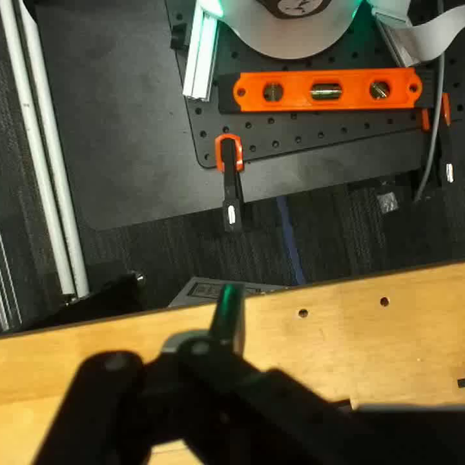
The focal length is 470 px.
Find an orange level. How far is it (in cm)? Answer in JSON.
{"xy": [298, 92], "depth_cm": 50.8}
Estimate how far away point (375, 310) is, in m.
0.465
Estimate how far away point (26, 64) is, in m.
1.409
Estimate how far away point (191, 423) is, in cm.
11.5
